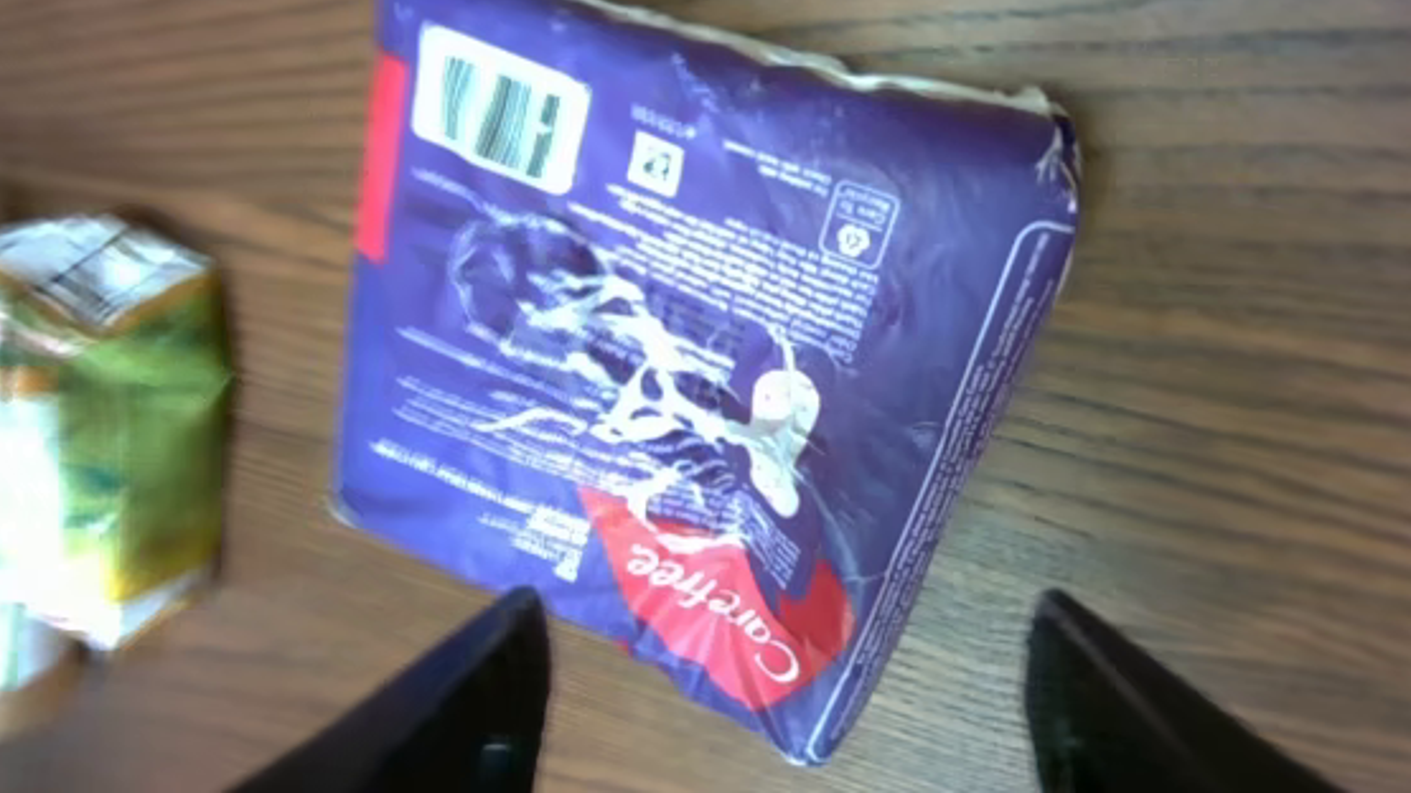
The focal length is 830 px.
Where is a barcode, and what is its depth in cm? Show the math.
Pixel: (499, 108)
Edge pixels: (475, 164), (516, 57)
Span in pixels = √((516 - 475)² + (164 - 57)²) = 115 px
True span ≈ 1.9 cm
Distance = focal length · true span / span in pixels = 830 · 1.9 / 115 = 13.7 cm
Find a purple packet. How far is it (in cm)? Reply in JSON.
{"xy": [715, 245], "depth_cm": 13.1}
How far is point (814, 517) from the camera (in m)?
0.14
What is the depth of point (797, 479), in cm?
13.7
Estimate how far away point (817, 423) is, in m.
0.13
